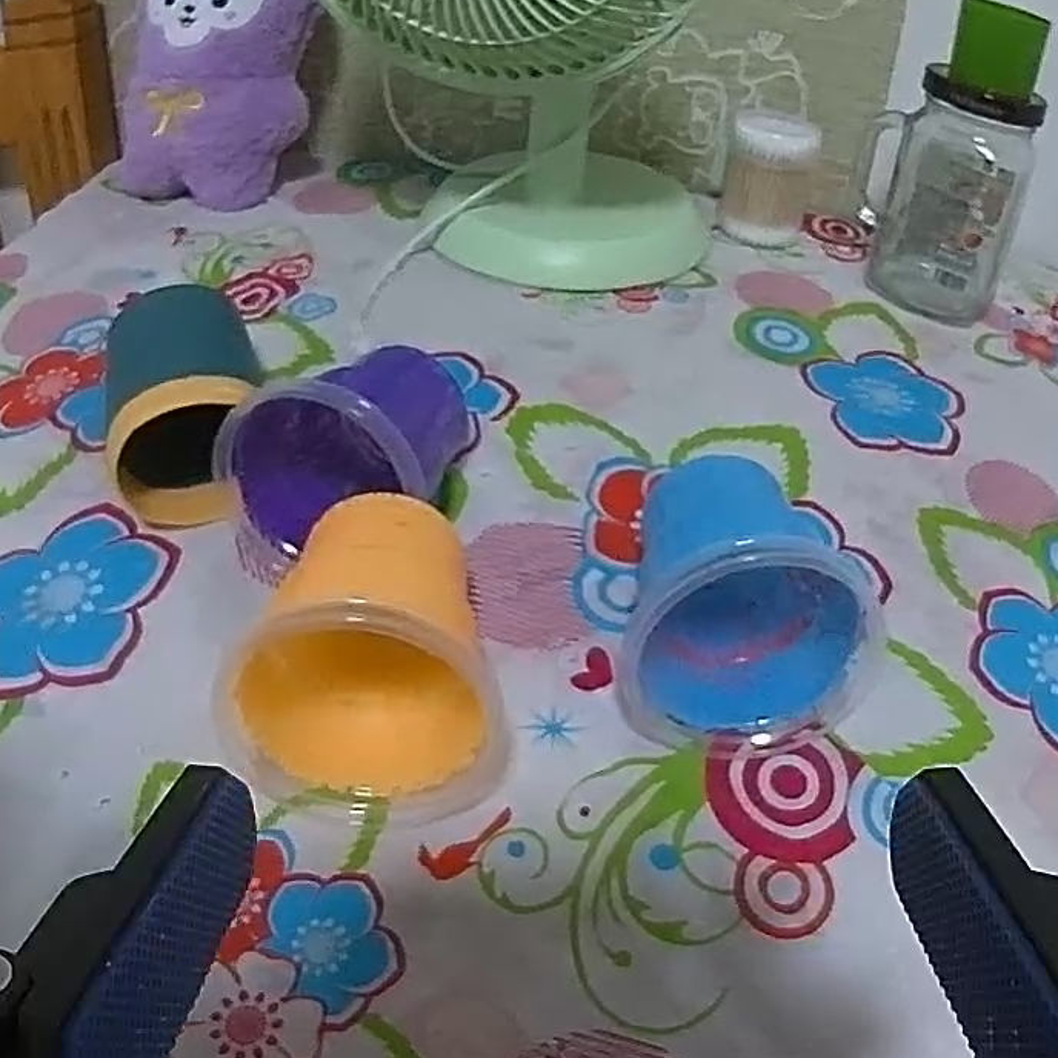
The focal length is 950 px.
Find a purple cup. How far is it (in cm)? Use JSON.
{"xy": [386, 423], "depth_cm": 29.2}
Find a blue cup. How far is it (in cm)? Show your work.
Position in the image: (752, 625)
Endpoints: (733, 736), (775, 478)
Apparent span = √((775 − 733)² + (736 − 478)²) = 261 px
True span ≈ 8.4 cm
Distance = focal length × true span / apparent span = 950 × 8.4 / 261 = 30.6 cm
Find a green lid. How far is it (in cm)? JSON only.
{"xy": [1001, 40], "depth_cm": 42.2}
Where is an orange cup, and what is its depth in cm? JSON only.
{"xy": [360, 686], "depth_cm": 27.5}
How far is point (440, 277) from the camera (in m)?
0.510
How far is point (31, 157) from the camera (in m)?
0.608
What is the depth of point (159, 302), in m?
0.371
